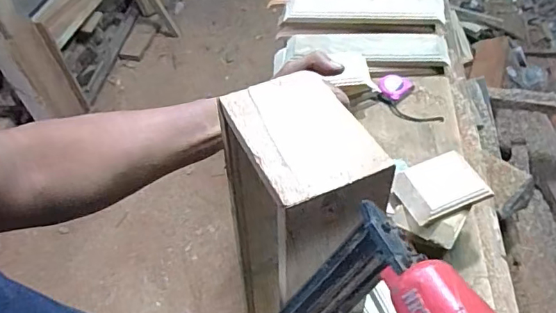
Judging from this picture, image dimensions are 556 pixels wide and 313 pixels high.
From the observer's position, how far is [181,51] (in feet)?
7.583

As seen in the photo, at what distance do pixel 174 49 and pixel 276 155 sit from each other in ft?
6.554

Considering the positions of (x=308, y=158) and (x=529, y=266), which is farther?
(x=529, y=266)

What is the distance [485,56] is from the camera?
1993mm

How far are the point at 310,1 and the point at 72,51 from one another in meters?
1.132

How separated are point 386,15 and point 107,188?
3.316 feet

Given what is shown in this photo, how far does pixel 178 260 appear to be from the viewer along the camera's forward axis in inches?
67.32

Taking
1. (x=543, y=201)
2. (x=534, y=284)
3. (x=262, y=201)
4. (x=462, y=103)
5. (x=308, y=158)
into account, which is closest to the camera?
(x=308, y=158)

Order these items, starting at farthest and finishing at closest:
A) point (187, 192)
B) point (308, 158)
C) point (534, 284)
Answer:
1. point (187, 192)
2. point (534, 284)
3. point (308, 158)

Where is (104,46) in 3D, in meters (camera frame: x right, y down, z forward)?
(-0.779, -0.491, 2.315)

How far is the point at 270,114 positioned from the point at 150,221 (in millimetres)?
1451

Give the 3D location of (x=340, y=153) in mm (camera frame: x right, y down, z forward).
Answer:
(54, -3, 441)

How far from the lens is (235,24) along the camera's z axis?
239.6cm

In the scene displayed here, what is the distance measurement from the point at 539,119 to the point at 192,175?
1.205 meters

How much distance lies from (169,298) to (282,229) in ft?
4.150

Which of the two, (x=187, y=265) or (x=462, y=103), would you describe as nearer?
(x=462, y=103)

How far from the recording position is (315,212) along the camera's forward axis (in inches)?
16.74

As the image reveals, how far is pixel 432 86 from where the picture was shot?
1.248 metres

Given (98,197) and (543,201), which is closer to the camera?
(98,197)

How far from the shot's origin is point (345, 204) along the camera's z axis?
442 millimetres

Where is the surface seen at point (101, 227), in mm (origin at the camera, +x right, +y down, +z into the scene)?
(-625, 250, 1830)

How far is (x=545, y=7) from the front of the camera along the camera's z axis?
2.421 meters

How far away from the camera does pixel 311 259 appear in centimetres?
47.7
